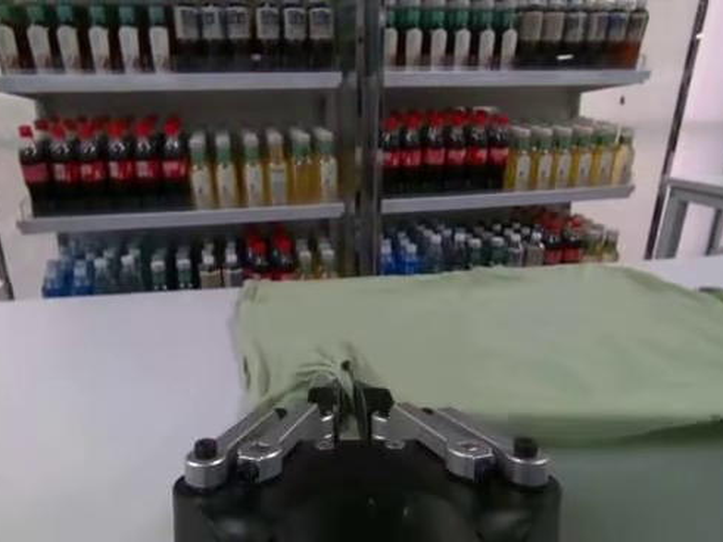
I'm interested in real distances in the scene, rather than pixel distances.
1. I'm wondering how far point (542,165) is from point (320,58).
I get 76.1 cm.
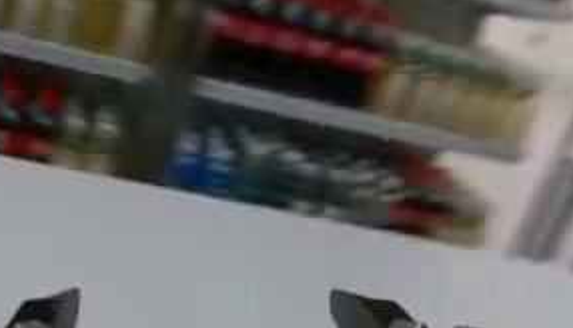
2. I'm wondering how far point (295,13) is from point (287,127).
I get 39.6 cm.
